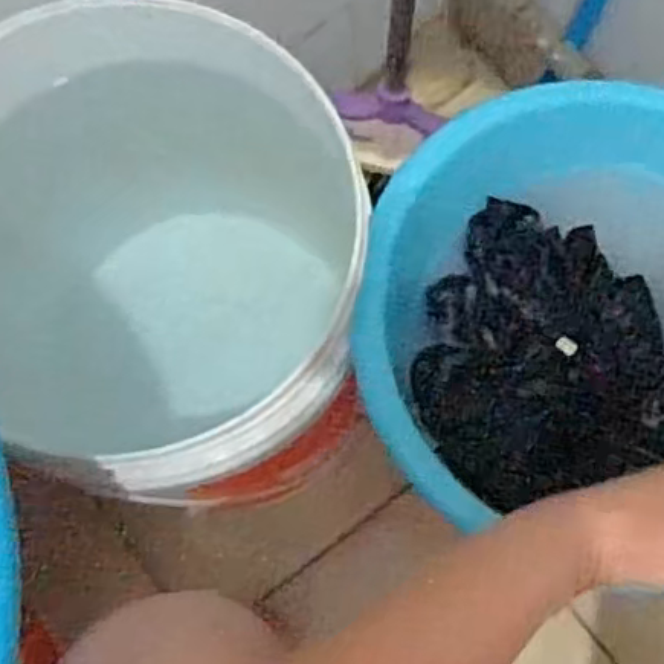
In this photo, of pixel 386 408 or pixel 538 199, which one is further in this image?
pixel 538 199

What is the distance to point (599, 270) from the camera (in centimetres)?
62.4

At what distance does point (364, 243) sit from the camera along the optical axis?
563 millimetres

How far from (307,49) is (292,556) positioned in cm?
46.7

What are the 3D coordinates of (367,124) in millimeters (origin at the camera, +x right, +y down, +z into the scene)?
(34, -180, 831)

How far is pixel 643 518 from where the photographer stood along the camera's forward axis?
355mm

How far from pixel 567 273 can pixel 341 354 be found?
17.5 cm

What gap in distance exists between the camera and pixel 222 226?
817 mm

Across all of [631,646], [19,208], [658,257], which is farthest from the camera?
[631,646]

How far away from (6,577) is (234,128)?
496mm

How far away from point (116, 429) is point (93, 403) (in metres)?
0.029

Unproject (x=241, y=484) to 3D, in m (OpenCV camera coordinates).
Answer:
(-0.084, 0.145, 0.854)

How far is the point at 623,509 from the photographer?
0.360 m

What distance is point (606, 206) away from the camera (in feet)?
2.055

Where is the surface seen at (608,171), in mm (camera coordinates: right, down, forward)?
(190, -109, 623)

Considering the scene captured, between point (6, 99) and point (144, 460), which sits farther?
point (6, 99)

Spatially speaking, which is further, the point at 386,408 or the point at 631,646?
the point at 631,646

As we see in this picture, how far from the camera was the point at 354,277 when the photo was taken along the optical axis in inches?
22.17

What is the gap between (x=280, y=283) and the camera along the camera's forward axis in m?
0.835

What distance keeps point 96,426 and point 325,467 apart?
0.215 metres

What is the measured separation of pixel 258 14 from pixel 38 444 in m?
0.394

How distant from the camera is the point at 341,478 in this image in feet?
2.852

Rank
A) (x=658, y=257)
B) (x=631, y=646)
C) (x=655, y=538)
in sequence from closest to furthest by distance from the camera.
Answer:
(x=655, y=538), (x=658, y=257), (x=631, y=646)
